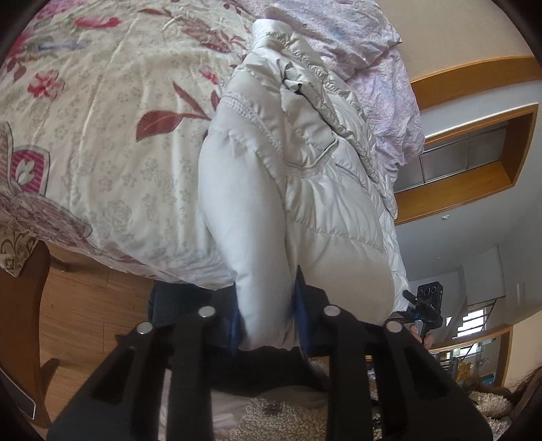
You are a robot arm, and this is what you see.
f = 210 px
Could you estimate how far the spot at pixel [158, 271] is from the camera?
Answer: ~119 mm.
Give an estimate of the distance between the spot at pixel [243, 228] and the spot at pixel [218, 179].
Answer: ~27 mm.
Any idea how far the spot at pixel [158, 271] is from the spot at pixel [298, 202]?
Answer: ~106 mm.
What depth does the camera see the spot at pixel [218, 179] at?
Answer: ~98 mm.
Depth estimate for the spot at pixel [243, 228], please.
Answer: ~96 mm.
